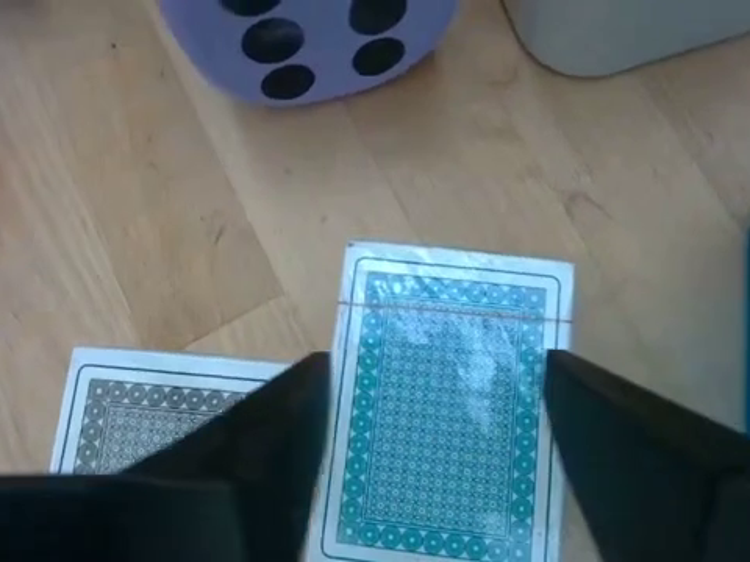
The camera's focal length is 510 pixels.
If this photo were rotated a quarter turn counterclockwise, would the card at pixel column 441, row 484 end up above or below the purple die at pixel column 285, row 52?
Above.
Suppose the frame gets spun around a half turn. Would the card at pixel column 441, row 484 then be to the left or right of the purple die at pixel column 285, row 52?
Left.
